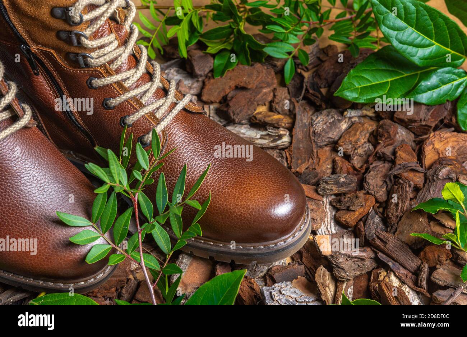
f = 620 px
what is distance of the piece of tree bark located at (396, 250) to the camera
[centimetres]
46.2

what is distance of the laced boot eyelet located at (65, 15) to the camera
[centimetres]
40.8

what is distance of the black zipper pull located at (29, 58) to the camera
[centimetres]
42.8

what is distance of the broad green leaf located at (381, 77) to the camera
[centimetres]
52.9

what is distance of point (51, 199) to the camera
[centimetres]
42.9

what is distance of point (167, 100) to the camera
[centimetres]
45.7

